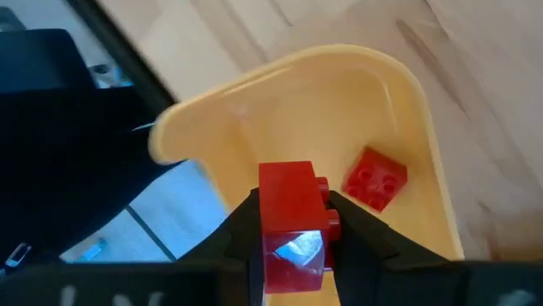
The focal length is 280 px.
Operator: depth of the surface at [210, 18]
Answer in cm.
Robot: 19.6 centimeters.
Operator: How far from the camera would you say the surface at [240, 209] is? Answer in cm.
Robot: 8.2 centimeters.
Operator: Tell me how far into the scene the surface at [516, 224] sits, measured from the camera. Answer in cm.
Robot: 18.0 centimeters.
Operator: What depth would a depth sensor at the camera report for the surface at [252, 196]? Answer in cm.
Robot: 9.3 centimeters.
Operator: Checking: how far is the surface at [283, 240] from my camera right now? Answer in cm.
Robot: 7.5 centimeters.
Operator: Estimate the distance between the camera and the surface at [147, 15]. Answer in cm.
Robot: 21.5 centimeters.
